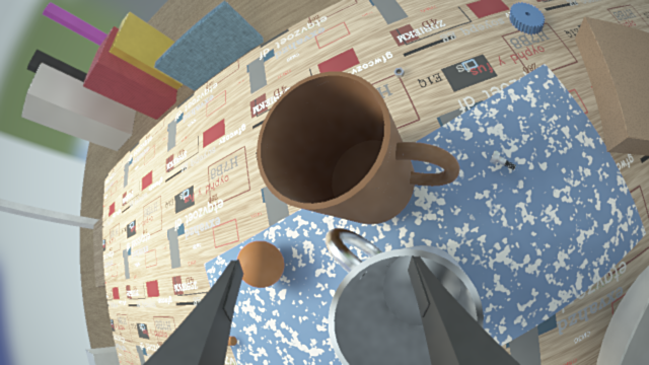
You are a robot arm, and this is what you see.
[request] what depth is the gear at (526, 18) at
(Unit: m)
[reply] Around 0.186 m.
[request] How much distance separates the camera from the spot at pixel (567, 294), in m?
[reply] Roughly 0.141 m.
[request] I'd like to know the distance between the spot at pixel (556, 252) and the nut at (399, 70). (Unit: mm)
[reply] I get 232 mm.
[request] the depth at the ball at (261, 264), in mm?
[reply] Looks like 225 mm.
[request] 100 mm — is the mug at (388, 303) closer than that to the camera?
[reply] no
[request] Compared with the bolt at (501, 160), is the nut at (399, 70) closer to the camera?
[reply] no
